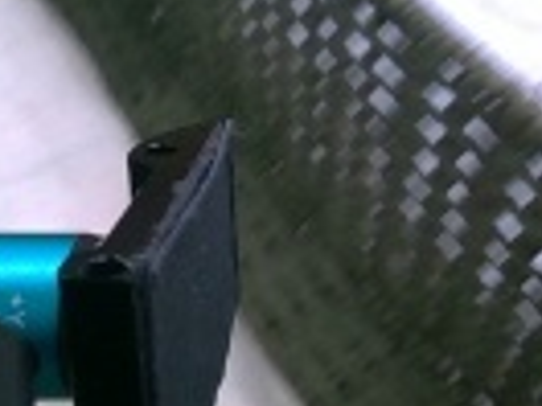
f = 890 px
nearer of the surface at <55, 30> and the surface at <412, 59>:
the surface at <412, 59>
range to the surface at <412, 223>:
225 millimeters
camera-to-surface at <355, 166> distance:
236 millimeters
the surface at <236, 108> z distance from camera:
293 millimeters
